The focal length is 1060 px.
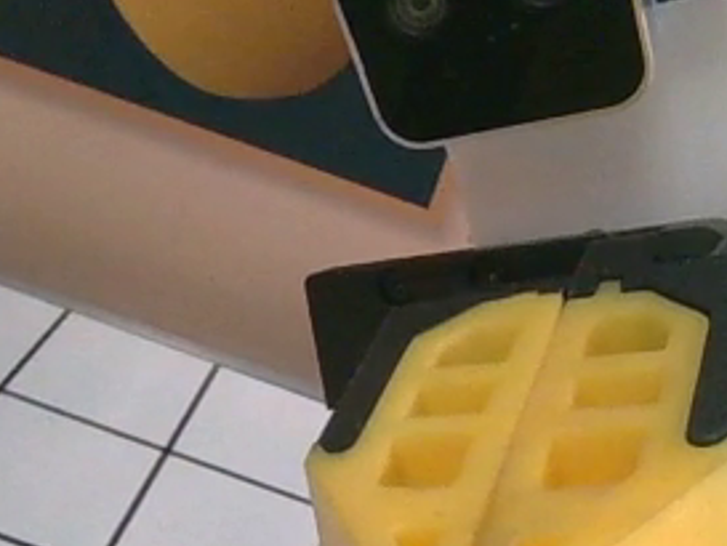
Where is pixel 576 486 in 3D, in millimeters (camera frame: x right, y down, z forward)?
(23, 23, 110)

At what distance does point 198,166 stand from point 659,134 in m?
0.57

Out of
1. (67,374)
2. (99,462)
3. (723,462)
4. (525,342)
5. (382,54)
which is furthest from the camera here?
(67,374)

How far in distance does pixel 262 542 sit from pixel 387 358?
43.3 cm

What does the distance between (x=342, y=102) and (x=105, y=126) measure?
15.9cm

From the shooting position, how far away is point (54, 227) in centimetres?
74.9

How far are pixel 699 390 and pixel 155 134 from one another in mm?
623

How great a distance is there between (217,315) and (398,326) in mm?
616

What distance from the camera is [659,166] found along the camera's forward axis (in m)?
0.16

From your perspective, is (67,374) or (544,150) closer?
(544,150)

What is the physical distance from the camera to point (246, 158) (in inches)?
27.51

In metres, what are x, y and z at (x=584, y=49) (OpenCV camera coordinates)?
(0.031, -0.031, 0.152)

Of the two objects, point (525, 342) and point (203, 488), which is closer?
point (525, 342)

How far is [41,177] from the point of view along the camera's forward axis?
2.404ft

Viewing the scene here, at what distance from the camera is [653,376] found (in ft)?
0.39

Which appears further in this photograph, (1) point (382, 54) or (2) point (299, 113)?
(2) point (299, 113)

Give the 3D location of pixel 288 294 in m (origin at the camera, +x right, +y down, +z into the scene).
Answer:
(-0.051, 0.016, 0.736)

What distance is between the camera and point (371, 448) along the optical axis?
12.1cm

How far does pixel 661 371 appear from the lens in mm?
118

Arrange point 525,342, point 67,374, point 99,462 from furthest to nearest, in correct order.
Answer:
point 67,374
point 99,462
point 525,342

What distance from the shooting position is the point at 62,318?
0.67m

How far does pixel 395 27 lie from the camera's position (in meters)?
0.16

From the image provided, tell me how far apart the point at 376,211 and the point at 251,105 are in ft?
0.34
